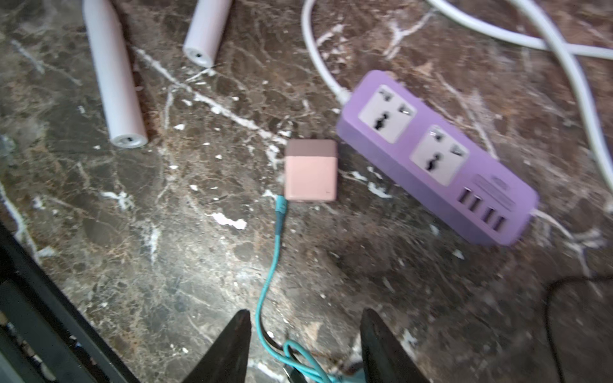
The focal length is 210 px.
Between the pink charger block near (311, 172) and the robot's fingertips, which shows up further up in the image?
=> In the image, the pink charger block near (311, 172) appears further up.
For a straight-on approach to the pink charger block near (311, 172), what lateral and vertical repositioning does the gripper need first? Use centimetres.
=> Just 0.5cm right and 2.9cm up.
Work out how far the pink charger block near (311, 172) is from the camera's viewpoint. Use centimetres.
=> Approximately 16.6cm.
